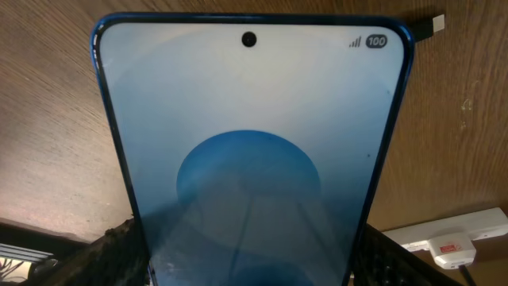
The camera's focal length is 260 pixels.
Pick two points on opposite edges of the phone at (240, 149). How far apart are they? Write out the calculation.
Real span ≈ 7.4 cm
Opposite edges: (116, 148), (386, 151)
Span in pixels = √((386 - 116)² + (151 - 148)²) = 270 px
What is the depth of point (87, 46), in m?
0.14
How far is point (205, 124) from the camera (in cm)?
6.8
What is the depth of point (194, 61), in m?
0.06
